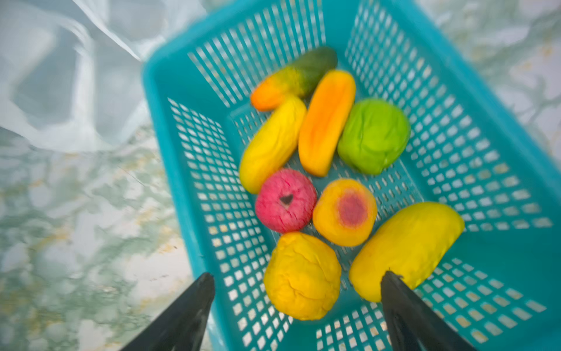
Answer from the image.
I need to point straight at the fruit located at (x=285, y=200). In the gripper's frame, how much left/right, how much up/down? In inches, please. 0.3 in left, 1.0 in down
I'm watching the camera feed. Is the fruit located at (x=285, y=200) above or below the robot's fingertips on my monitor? above
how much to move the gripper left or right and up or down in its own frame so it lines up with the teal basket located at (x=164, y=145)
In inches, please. 4.6 in left, 1.0 in up
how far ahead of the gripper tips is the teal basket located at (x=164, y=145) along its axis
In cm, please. roughly 10.7 cm
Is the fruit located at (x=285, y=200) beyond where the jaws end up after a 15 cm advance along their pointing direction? no
